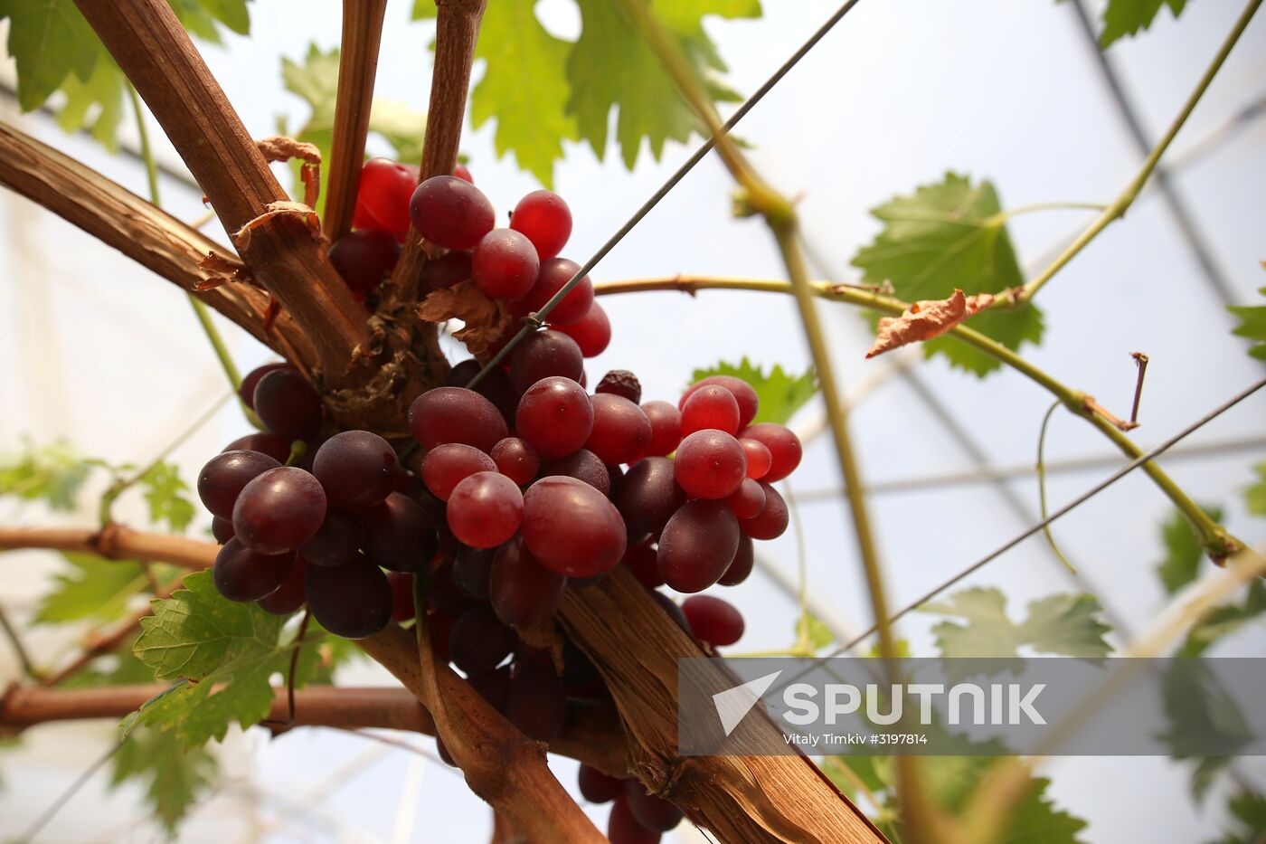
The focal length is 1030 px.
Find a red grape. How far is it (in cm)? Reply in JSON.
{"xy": [572, 527], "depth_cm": 20.8}
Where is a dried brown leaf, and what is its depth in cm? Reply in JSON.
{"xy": [927, 321], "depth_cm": 25.9}
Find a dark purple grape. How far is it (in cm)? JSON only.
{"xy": [278, 511], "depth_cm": 21.0}
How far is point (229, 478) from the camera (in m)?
0.227
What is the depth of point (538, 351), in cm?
24.4
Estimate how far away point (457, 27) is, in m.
0.231
